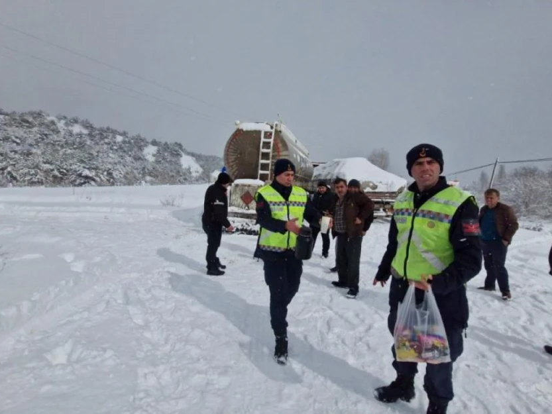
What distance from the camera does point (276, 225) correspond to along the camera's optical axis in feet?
9.77

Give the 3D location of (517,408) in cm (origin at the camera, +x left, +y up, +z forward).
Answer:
(-200, -166, 244)

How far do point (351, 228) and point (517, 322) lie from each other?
104 inches

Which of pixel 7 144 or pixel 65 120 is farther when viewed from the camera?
pixel 65 120

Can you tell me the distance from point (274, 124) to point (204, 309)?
6464 mm

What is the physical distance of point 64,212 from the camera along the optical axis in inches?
535

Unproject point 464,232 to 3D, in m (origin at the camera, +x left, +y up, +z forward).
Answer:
(-1.21, -0.17, 1.91)

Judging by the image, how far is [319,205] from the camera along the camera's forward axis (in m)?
7.47

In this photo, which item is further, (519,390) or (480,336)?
(480,336)

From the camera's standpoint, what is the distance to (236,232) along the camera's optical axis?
927cm

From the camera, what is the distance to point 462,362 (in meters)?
3.12

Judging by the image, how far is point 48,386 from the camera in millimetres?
2493

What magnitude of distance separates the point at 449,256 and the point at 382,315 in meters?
2.45

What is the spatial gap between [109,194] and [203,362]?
60.6 feet

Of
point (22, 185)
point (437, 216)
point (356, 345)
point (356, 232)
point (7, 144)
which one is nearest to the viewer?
point (437, 216)

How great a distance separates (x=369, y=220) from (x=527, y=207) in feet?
178

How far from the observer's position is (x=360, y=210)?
16.5 feet

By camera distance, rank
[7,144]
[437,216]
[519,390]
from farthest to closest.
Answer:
[7,144] > [519,390] > [437,216]

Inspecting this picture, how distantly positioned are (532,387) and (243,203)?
7.32m

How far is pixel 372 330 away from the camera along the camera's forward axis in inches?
148

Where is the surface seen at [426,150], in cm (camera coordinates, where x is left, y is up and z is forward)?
(-108, 41, 214)

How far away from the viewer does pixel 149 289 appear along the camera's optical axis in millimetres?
4839

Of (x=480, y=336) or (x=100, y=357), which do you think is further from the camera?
(x=480, y=336)
